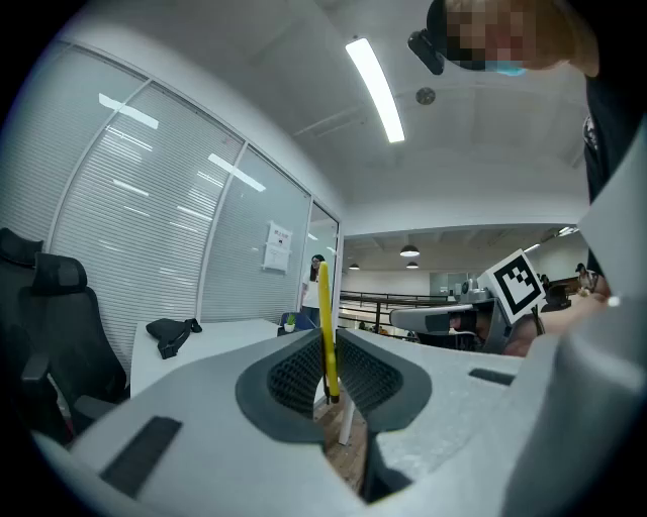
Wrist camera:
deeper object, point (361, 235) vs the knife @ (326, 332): point (361, 235)
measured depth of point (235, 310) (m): 1.11
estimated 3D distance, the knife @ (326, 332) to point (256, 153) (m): 1.74
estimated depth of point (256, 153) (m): 1.28
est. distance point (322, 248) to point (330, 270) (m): 0.40
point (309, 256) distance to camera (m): 2.05
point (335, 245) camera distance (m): 2.69
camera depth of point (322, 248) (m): 2.35
